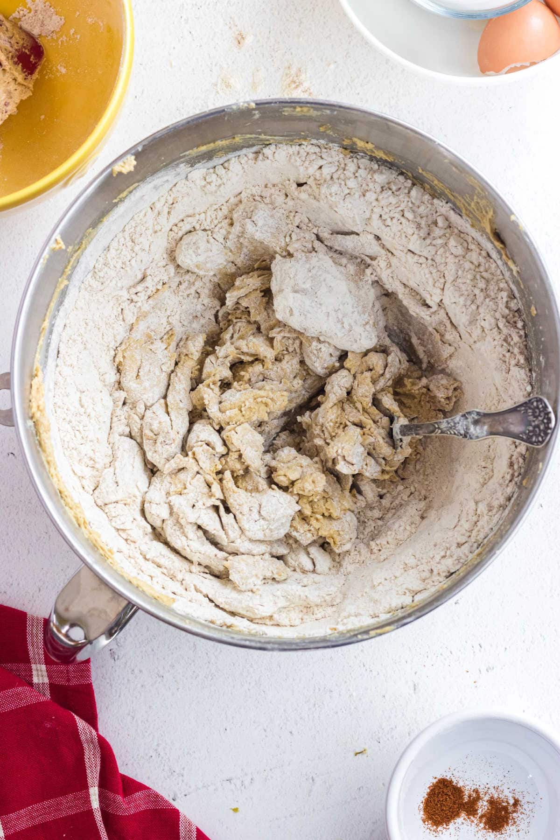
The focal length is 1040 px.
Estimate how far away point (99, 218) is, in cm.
42.0
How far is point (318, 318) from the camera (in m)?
0.45
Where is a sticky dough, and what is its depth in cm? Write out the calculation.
Location: (286, 392)
Endpoints: (219, 621), (360, 157)
Apparent span = √((360 - 219)² + (621 - 157)²) = 485 px
Actual span ≈ 20.9 cm
Distance = focal length × actual span / apparent span = 1040 × 20.9 / 485 = 44.8 cm
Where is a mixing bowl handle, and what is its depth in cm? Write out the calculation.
Location: (85, 617)
Endpoints: (54, 659), (109, 587)
Apparent span = √((109 - 54)² + (659 - 587)²) = 91 px
Actual span ≈ 3.5 cm
Distance = focal length × actual span / apparent span = 1040 × 3.5 / 91 = 40.0 cm
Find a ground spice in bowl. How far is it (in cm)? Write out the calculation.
Location: (467, 807)
Endpoints: (422, 802), (519, 812)
Apparent span = √((519 - 422)² + (812 - 802)²) = 98 px
Actual span ≈ 4.4 cm
Distance = focal length × actual span / apparent span = 1040 × 4.4 / 98 = 46.7 cm
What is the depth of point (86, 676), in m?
0.48
